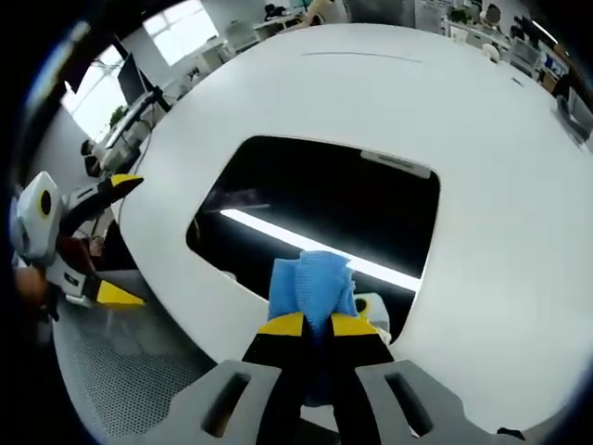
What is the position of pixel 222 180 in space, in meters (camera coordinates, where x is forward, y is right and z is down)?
(0.213, -0.100, -0.056)

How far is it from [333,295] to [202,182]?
223 mm

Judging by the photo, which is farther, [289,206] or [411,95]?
[411,95]

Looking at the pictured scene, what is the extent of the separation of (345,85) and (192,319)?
377 millimetres

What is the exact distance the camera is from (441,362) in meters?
0.10

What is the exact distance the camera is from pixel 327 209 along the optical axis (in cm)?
16.3

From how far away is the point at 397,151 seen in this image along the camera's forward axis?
0.576ft

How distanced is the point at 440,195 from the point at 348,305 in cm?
12.8

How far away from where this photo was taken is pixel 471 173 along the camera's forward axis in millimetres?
145

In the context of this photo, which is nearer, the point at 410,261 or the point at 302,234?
the point at 410,261

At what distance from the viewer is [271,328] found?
0.09 m

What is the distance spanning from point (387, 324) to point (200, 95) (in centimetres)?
68.4

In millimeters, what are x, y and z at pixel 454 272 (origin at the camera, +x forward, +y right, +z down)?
(120, 117, 35)

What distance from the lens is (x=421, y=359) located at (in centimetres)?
10.3

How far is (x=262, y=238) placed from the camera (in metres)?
0.17

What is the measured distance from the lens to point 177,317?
0.540ft

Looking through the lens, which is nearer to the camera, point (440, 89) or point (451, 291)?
point (451, 291)
